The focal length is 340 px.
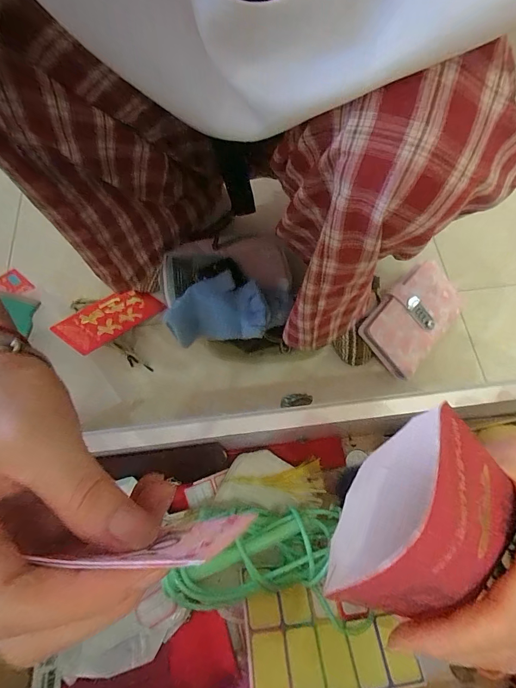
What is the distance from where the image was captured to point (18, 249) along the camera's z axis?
1.733 ft

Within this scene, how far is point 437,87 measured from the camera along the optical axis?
0.16 meters

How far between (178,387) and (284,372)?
0.17 meters

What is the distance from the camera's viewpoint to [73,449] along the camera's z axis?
0.14 m

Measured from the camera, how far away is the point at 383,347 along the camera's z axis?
0.51 m

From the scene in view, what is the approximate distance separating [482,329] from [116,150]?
0.59 m

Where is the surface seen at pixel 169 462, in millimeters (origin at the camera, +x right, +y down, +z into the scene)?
(-82, 110, 321)

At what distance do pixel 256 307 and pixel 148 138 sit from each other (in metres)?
0.24

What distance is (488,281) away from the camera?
24.24 inches

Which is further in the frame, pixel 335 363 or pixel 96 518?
pixel 335 363

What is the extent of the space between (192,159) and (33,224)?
1.193 ft

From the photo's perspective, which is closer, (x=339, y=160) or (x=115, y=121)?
(x=339, y=160)

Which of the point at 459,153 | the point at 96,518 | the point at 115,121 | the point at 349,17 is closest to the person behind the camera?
the point at 96,518

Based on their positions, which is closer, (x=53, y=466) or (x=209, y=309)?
(x=53, y=466)

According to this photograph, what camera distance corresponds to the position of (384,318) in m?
0.51

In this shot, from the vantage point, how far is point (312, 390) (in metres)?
0.54

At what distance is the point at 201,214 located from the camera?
0.56m

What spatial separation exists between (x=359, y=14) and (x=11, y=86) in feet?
0.79

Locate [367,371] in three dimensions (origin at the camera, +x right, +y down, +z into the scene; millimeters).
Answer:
(176, 44, 548)

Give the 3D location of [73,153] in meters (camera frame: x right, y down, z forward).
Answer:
(-0.160, -0.165, 0.299)

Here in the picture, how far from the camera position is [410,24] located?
0.472 feet

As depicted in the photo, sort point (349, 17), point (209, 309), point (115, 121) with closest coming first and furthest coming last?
point (349, 17), point (115, 121), point (209, 309)

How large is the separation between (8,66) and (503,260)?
0.74 metres
